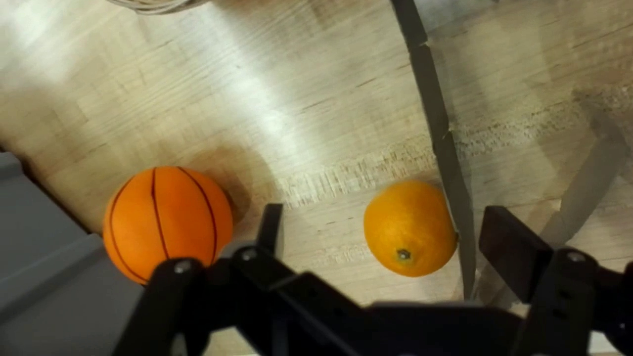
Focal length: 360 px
Any idea how wide the small orange at x=409, y=233 is in cm? Format: JSON
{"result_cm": 4.8}
